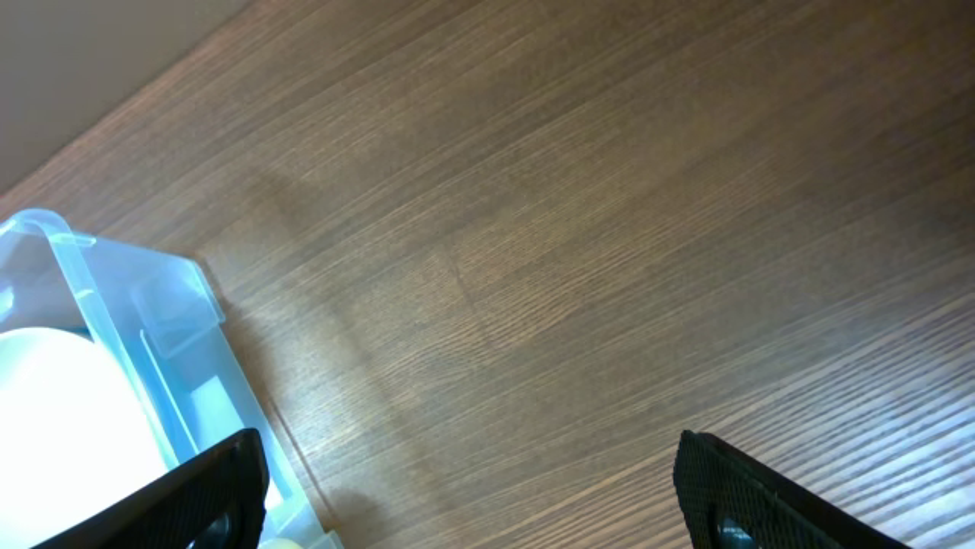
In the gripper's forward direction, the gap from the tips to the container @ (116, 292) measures 8.7 inches.
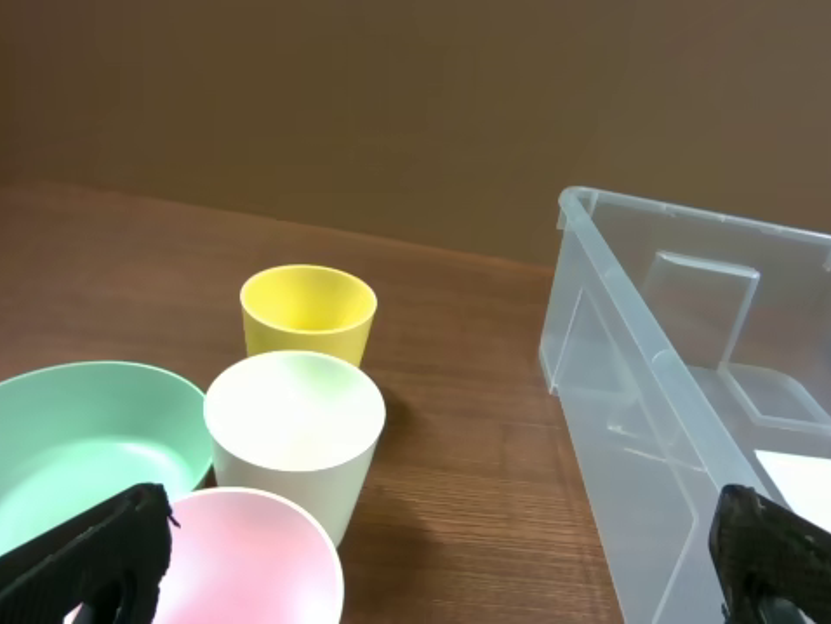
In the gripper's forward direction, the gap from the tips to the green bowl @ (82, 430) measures 6.6 inches.
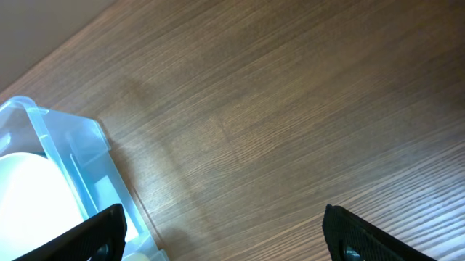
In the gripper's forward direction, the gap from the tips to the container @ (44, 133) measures 8.1 inches.
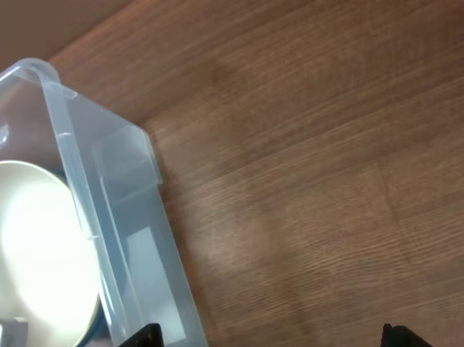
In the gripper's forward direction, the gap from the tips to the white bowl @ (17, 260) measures 10.6 inches.
